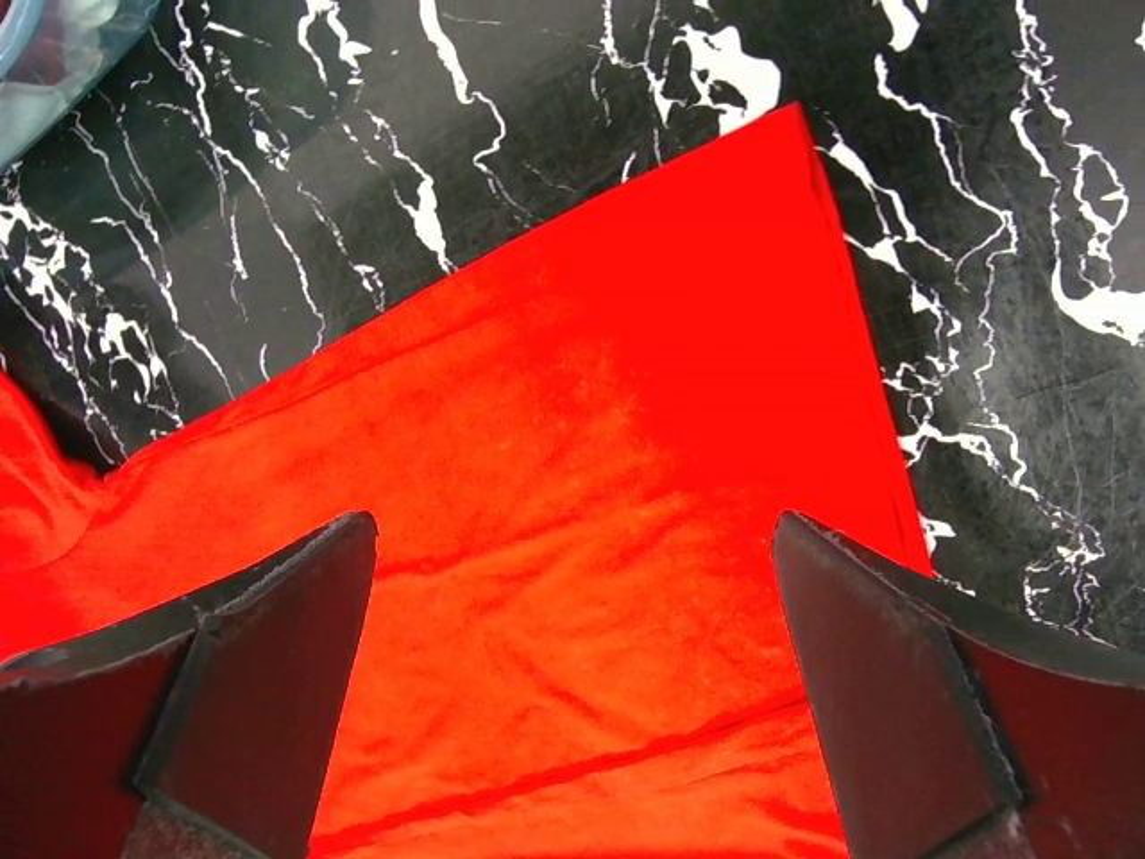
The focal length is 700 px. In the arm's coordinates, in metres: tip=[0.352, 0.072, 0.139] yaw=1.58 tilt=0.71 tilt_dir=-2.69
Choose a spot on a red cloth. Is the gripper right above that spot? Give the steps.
Red cloth: pixel (578, 430)
Where the gripper would land: (690, 411)
Error right in the picture ≈ -0.045 m
Error up in the picture ≈ -0.010 m
Picture right, in the arm's axes = (cos(yaw), sin(yaw)) = (cos(1.58), sin(1.58)) = (-0.009, 1.000)
Picture up, in the arm's axes = (-sin(yaw), cos(yaw)) = (-1.000, -0.009)
Move = error right × picture right + error up × picture up = -0.045 × (-0.009, 1.000) + (-0.010) × (-1.000, -0.009) = (0.010, -0.045) m
Goal = tip + move = (0.352, 0.072) + (0.010, -0.045) = (0.362, 0.027) m
Distance to move = √(0.010² + (-0.045)²) = 0.046 m
Lined up (within 0.02 m)? 0.046 ≥ 0.02, so no
